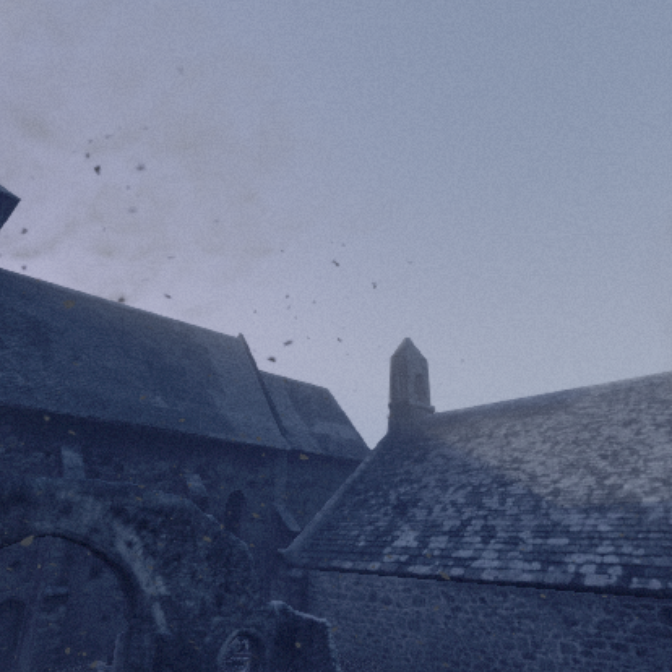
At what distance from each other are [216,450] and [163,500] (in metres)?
6.52

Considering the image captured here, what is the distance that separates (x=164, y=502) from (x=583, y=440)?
42.3ft

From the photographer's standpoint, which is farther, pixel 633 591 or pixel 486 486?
pixel 486 486

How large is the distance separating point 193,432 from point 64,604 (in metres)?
6.64

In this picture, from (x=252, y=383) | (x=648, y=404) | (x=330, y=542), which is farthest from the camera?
(x=252, y=383)

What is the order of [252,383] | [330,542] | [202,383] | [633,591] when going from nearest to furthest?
[633,591]
[330,542]
[202,383]
[252,383]

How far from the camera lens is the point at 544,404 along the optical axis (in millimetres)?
20401

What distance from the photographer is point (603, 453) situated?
628 inches

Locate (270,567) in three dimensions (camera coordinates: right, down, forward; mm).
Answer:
(-2604, 9012, 20781)

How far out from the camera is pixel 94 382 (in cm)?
1864

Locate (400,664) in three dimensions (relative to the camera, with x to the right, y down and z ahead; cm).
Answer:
(179, 931, 1536)

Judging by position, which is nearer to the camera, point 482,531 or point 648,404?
point 482,531

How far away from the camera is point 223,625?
14101 millimetres

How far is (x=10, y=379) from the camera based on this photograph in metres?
16.4

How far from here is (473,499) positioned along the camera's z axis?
1723cm

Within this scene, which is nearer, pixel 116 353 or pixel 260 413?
pixel 116 353

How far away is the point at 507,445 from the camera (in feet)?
62.3

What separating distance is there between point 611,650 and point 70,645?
47.2 ft

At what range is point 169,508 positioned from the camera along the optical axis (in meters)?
13.9

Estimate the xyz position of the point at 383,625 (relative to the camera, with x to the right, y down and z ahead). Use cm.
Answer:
(140, 863, 1607)

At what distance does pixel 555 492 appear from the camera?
50.8 feet

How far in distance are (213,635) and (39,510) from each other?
5.54 metres

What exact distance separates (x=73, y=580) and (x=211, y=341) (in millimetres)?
12264
